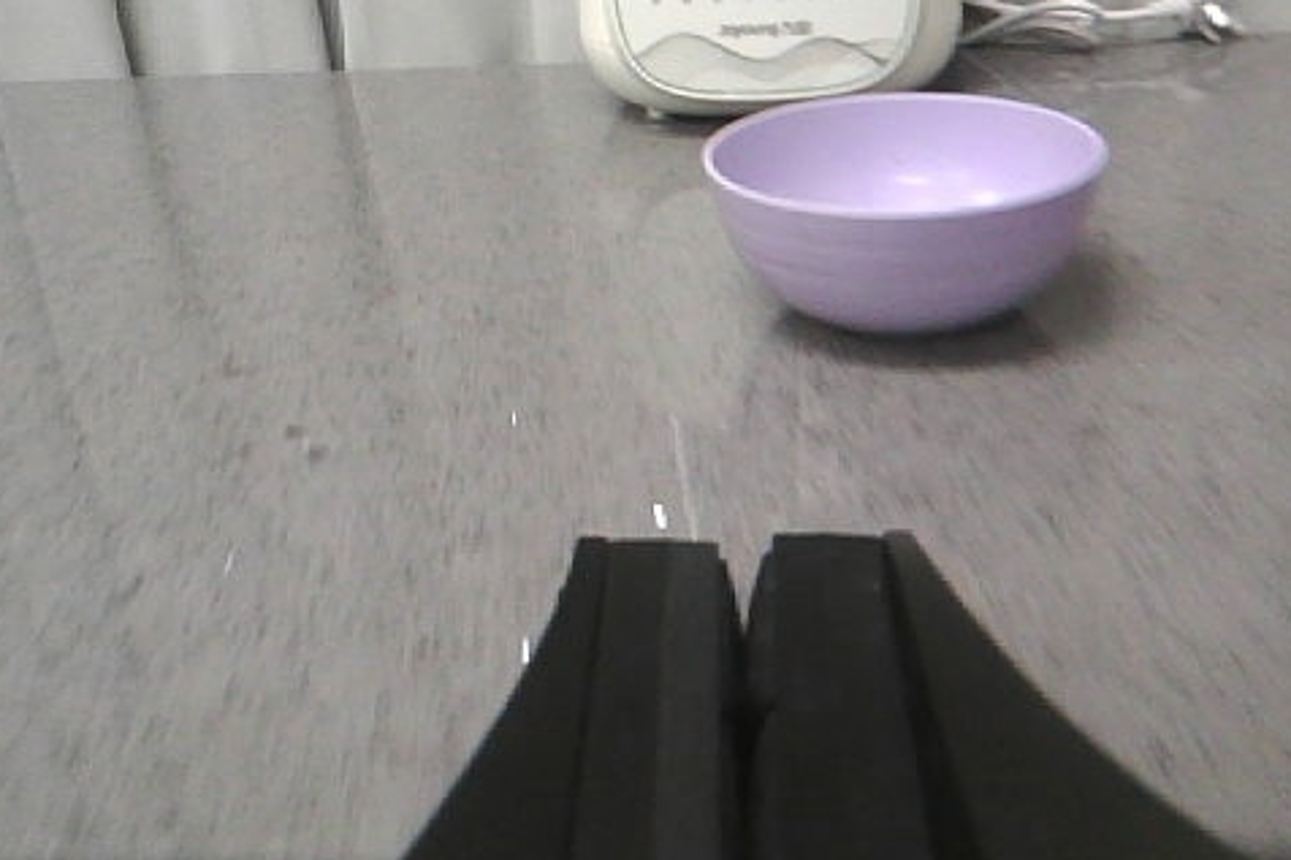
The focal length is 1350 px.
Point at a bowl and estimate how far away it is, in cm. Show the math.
Position in the image: (915, 245)
Edges: (720, 212), (1083, 212)
Size in pixels = 1083 - 720 = 363 px
Real size ≈ 11.4 cm
Depth = focal length × real size / size in pixels = 1350 × 11.4 / 363 = 42.4 cm
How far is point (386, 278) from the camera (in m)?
0.529
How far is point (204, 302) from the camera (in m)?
0.516
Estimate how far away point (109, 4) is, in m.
0.869
